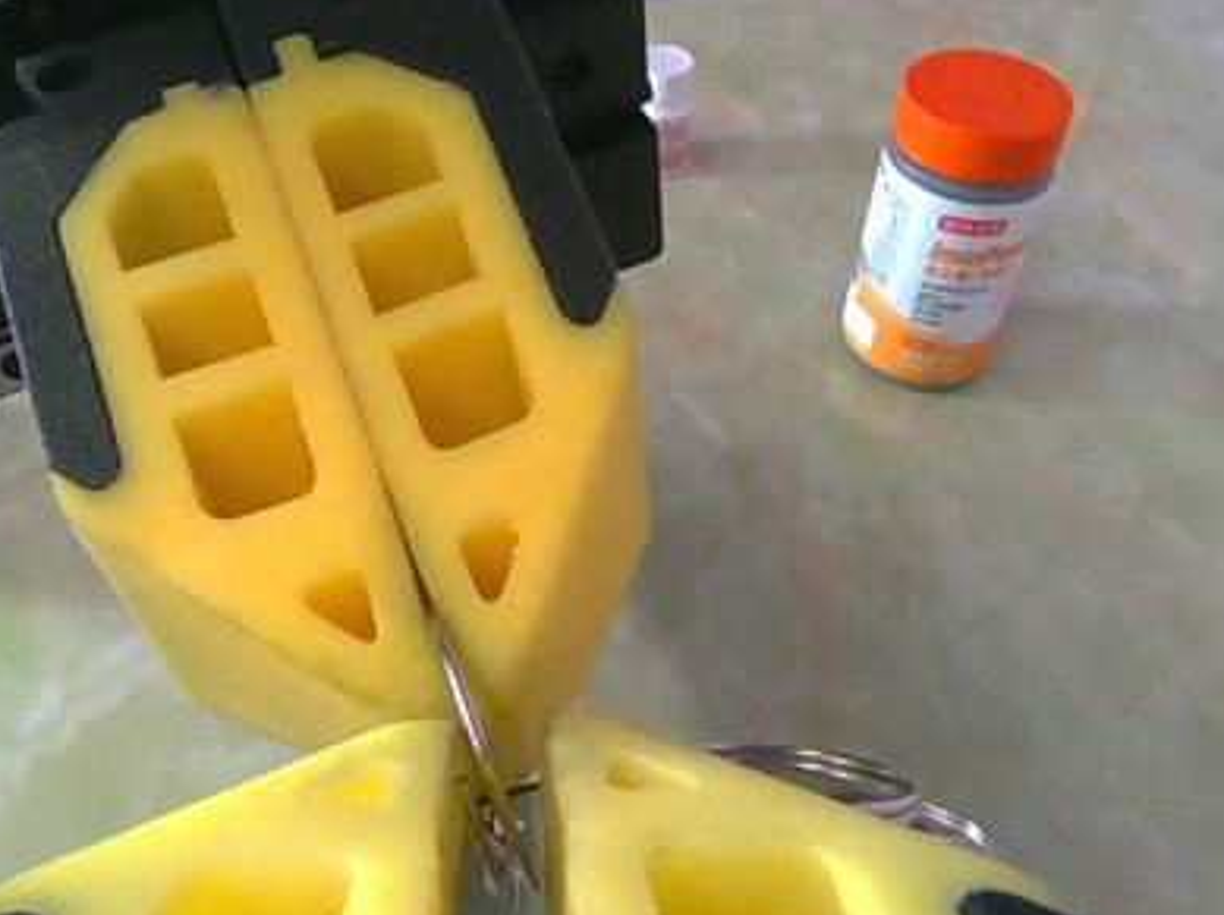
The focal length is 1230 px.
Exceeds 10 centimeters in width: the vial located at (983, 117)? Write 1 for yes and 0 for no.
0

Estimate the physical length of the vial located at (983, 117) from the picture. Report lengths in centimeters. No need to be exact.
~11 centimeters

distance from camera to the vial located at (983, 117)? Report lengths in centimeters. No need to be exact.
~37 centimeters

